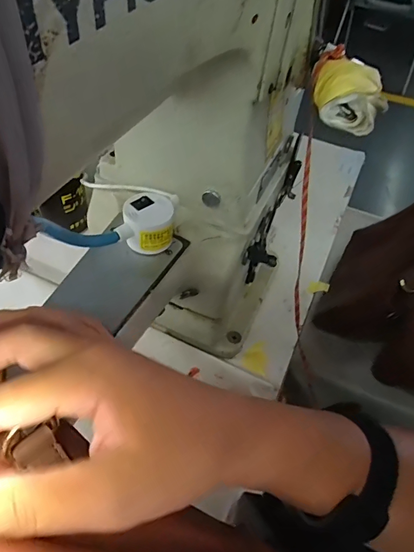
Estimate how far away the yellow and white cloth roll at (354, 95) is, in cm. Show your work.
Endpoints: (343, 45), (343, 131)
Real size ≈ 5.1 cm
Apparent size = 131 - 45 = 86 px
Focal length ≈ 410 px
Depth = focal length × real size / apparent size = 410 × 5.1 / 86 = 24.3 cm
